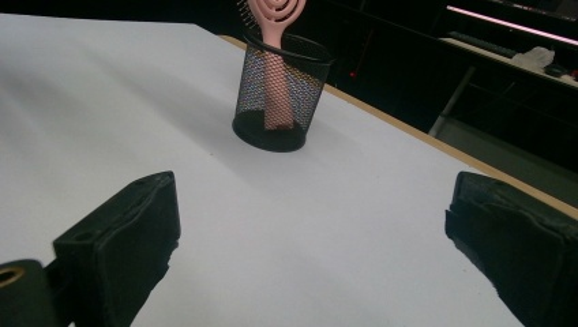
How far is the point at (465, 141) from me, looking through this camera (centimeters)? 156.6 cm.
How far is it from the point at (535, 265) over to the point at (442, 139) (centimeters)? 175.9 cm.
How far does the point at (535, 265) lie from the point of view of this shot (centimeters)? 6.6 cm.
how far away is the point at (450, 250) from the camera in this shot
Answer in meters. 0.243 m.
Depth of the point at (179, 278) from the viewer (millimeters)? 165 mm.
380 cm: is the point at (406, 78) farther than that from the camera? No.
